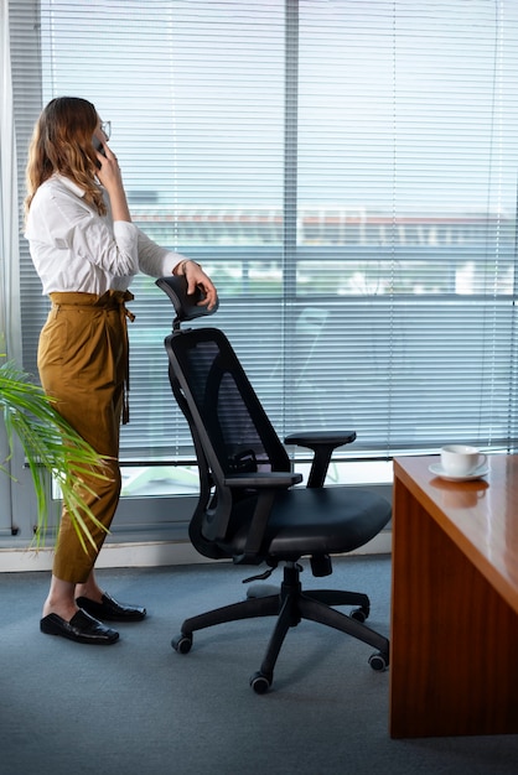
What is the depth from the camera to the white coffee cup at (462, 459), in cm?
211.1
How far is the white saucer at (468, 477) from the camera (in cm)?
211.7
